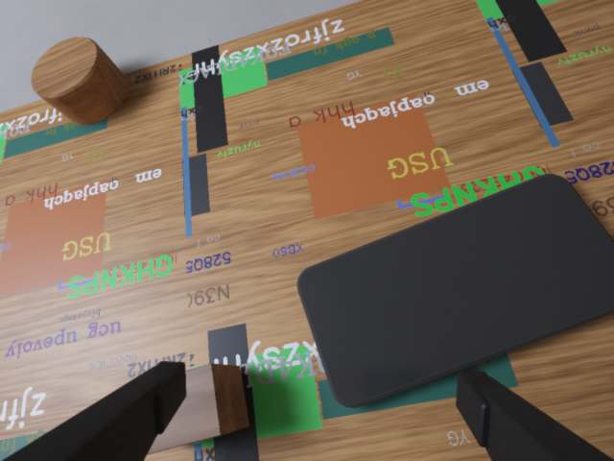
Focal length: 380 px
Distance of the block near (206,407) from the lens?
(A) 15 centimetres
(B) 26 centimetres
A
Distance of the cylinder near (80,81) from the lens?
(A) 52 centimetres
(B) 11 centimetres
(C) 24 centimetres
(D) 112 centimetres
C
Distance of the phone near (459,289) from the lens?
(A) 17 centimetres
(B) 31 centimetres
A
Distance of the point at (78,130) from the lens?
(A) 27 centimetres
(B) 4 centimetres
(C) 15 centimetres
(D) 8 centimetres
A
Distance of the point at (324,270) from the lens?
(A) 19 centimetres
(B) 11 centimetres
A
